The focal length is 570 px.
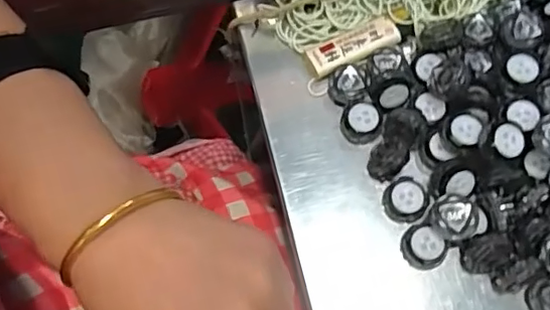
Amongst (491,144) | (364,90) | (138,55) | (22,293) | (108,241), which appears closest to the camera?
(108,241)

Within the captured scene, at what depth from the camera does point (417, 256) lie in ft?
1.146

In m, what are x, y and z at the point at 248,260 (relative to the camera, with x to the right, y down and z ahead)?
(-0.011, 0.042, 0.224)

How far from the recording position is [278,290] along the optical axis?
228 millimetres

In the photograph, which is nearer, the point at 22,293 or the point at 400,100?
the point at 22,293

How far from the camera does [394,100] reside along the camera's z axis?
379 millimetres

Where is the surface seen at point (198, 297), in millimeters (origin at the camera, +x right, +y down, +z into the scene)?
(-28, 53, 212)

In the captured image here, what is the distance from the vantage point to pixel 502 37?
15.07 inches

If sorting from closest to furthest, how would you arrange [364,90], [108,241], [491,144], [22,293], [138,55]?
[108,241]
[22,293]
[491,144]
[364,90]
[138,55]

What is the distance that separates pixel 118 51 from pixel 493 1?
750mm

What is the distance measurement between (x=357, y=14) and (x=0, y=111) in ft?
0.853

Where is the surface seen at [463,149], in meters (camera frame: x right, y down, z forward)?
(0.119, -0.003, 0.358)

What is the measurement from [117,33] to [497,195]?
2.691ft

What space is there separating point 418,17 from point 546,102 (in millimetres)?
103

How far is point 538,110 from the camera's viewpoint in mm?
360

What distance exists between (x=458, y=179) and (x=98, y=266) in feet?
0.748

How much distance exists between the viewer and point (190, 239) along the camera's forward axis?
0.228m

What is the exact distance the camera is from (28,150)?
24.1 cm

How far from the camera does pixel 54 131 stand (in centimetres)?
24.7

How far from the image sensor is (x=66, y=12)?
414 mm

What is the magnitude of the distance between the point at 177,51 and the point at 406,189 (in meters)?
0.765

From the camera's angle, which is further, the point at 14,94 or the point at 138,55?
the point at 138,55

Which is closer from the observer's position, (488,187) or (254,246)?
(254,246)
